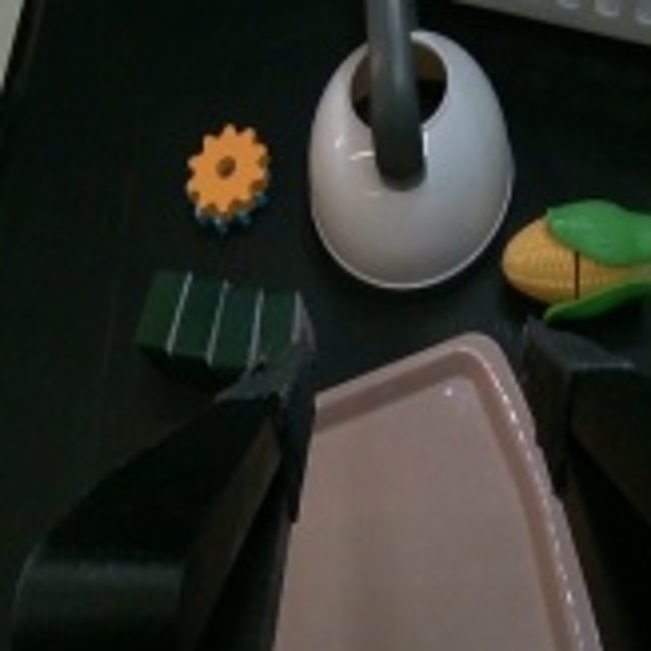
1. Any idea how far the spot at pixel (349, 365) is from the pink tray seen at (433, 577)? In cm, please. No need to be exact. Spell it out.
Ten centimetres
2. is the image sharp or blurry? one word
Blurry
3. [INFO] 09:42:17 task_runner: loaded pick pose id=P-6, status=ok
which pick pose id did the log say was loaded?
The log says pick pose P-6 was loaded.
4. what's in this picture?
A gripper's two dark jaws are over a pale pink tray on a dark surface, with an orange gear, a dark green striped block, a toy corn cob and a white rounded holder with a grey rod nearby.
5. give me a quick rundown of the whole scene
Two black gripper jaws reach in from the bottom, on either side of a pale pink tray. Beyond them on a dark surface are a dark green block with light stripes, an orange gear-shaped piece, a white rounded holder with a grey rod, and a yellow and green toy corn cob. The lighting is dim.
